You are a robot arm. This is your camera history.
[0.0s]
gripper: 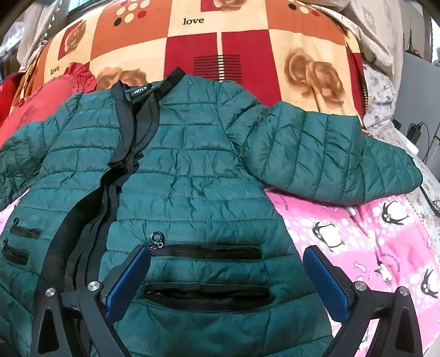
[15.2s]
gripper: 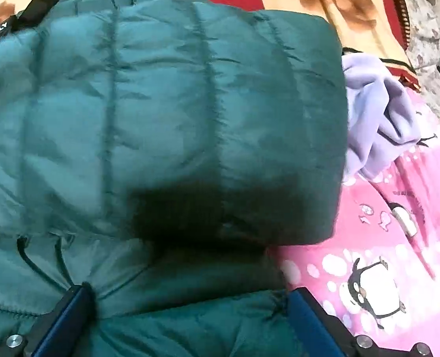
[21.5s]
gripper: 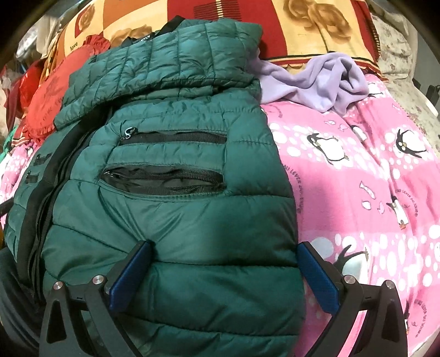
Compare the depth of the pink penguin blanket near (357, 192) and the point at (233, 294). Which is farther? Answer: Probably the pink penguin blanket near (357, 192).
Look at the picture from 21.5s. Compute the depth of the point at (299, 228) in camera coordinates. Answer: Estimated at 0.114 m.
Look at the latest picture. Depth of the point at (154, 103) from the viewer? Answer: Depth: 0.182 m.
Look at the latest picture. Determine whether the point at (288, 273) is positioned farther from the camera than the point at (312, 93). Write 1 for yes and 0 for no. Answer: 0
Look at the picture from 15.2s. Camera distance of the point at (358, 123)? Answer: About 0.213 m from the camera.
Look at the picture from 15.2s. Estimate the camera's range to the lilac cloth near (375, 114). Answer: About 0.198 m from the camera.
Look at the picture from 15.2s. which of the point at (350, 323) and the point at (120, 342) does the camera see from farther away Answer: The point at (350, 323) is the more distant one.
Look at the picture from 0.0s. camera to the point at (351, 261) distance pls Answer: Close to 0.183 m.
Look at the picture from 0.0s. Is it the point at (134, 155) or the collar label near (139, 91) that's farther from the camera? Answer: It's the collar label near (139, 91).
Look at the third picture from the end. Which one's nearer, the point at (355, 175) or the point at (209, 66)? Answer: The point at (355, 175), I think.
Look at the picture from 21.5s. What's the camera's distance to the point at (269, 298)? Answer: Depth: 0.071 m.
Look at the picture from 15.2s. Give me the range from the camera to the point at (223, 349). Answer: The depth is 0.079 m.
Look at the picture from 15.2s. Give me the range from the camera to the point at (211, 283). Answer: Roughly 0.099 m.
